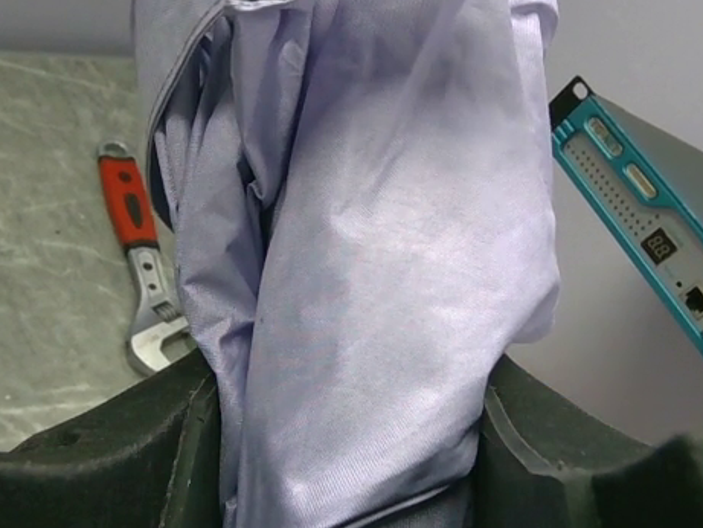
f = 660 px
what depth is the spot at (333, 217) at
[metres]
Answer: 0.093
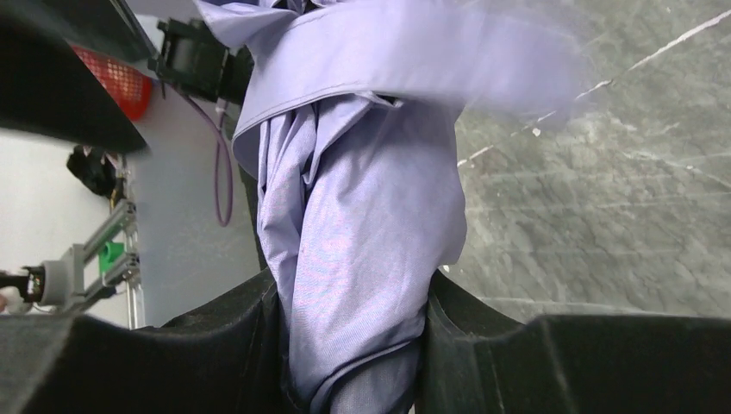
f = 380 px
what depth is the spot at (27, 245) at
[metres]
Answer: 2.051
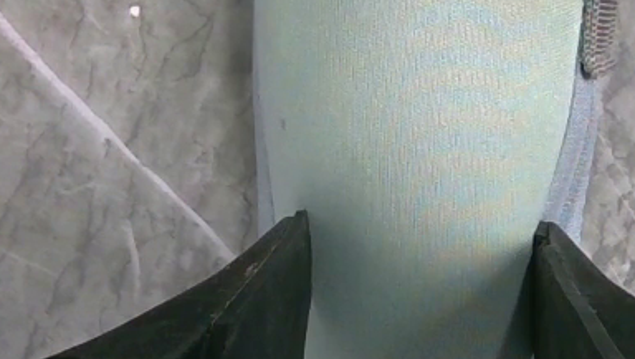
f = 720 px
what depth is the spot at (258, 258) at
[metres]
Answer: 0.125
